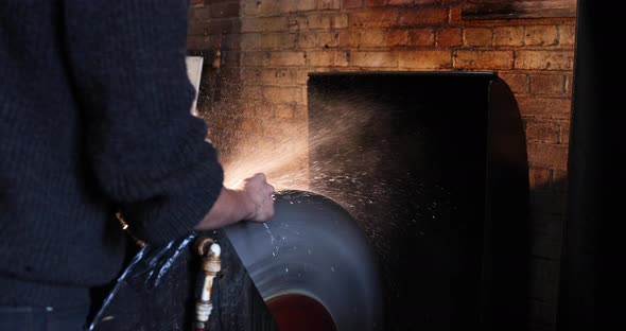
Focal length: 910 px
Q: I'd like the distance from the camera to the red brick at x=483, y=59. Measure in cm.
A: 341 centimetres.
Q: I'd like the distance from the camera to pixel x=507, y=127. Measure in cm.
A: 315 centimetres.
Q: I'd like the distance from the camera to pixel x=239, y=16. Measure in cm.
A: 441 centimetres.
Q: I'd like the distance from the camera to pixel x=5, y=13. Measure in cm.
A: 168 centimetres.
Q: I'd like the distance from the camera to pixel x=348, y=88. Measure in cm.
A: 338 centimetres.
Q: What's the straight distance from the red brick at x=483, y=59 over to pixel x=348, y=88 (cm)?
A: 52 centimetres.
